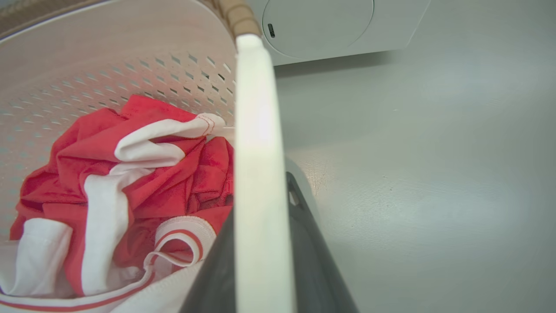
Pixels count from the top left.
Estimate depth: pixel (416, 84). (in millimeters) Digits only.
217
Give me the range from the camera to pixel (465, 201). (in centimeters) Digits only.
20
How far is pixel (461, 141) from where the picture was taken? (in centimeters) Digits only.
20
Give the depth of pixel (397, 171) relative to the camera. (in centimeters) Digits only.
21
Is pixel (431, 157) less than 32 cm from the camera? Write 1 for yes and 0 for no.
1
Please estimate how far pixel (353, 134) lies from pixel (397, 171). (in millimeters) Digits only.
56
